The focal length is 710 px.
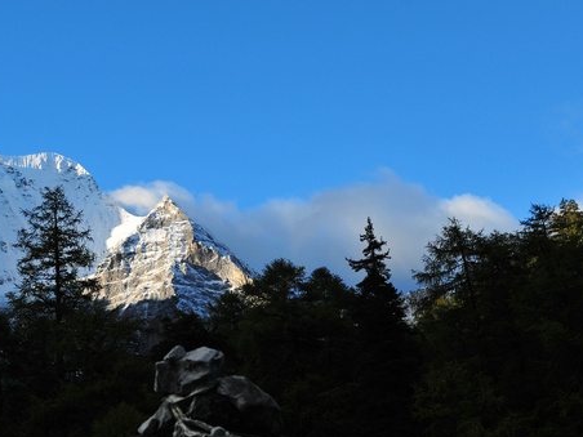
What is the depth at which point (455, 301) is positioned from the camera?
3603 cm

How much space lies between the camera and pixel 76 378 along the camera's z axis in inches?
982

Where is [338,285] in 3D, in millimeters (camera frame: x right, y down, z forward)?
(1892, 2877, 30962)

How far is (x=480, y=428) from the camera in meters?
19.8

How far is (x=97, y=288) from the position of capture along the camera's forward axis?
3237 cm

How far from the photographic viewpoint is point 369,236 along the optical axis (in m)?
31.7

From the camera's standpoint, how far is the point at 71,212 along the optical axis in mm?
32057

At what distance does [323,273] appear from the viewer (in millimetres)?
31405

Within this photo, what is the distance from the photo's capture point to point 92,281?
3164 centimetres

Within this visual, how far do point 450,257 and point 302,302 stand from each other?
11524 millimetres

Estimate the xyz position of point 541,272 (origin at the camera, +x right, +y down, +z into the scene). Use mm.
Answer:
(9629, 2187, 30435)

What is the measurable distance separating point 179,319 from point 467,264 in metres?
13.9

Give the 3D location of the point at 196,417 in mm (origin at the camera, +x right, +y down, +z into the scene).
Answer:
(-1166, 2458, 8623)

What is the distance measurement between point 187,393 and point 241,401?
695 mm

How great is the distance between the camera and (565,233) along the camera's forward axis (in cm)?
4253

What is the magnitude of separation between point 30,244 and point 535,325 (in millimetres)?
20052
